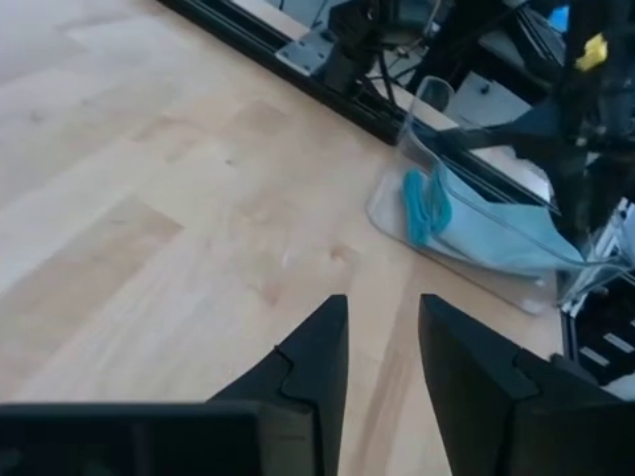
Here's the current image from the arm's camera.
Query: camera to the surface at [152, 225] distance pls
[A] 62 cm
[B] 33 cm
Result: [B] 33 cm
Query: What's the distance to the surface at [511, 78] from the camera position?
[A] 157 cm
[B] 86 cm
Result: [B] 86 cm
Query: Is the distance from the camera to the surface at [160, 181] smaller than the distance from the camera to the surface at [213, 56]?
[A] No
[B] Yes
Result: [B] Yes
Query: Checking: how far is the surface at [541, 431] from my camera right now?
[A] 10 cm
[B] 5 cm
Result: [B] 5 cm
